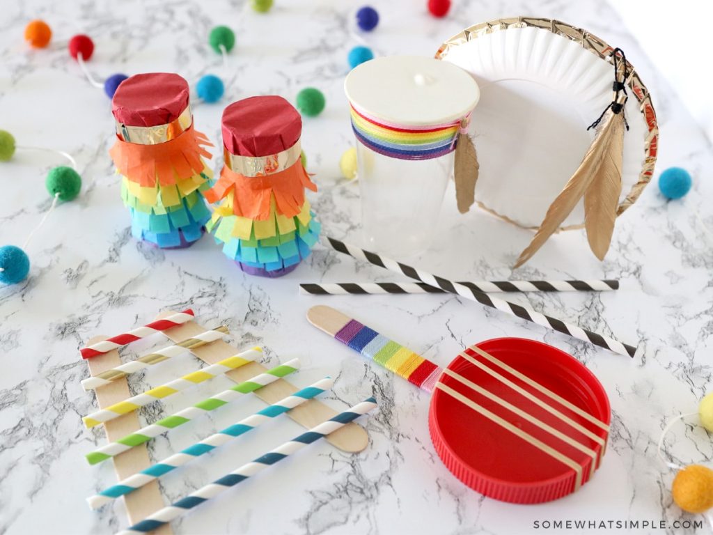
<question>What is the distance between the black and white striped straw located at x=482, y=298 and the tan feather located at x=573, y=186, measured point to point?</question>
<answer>approximately 0.088 m</answer>
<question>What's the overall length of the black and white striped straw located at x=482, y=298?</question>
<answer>approximately 0.204 m</answer>
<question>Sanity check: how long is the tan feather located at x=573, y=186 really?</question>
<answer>approximately 0.105 m</answer>
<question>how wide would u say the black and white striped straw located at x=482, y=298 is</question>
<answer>approximately 0.006 m</answer>
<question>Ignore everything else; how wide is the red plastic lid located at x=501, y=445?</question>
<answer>approximately 0.100 m</answer>
